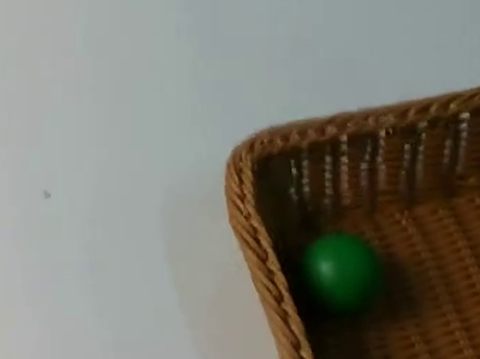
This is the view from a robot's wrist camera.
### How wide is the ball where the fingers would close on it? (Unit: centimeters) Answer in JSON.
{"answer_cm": 4.0}

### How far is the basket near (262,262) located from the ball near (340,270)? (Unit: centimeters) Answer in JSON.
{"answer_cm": 4.7}

